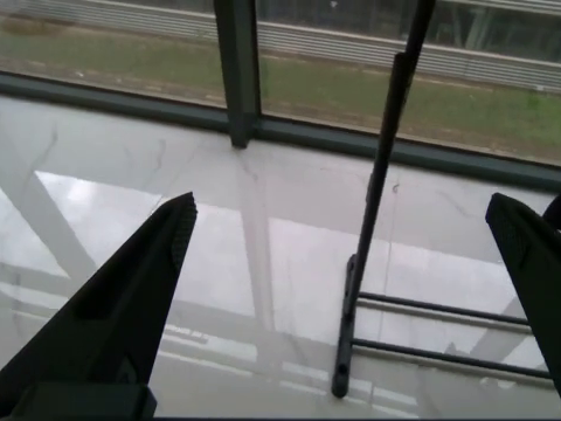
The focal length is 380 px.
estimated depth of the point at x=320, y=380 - 88.1 cm.
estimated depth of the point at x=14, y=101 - 154.8 cm.
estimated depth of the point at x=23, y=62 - 163.6 cm.
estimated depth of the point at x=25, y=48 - 159.0 cm.
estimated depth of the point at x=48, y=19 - 146.9 cm.
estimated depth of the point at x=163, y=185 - 125.7 cm.
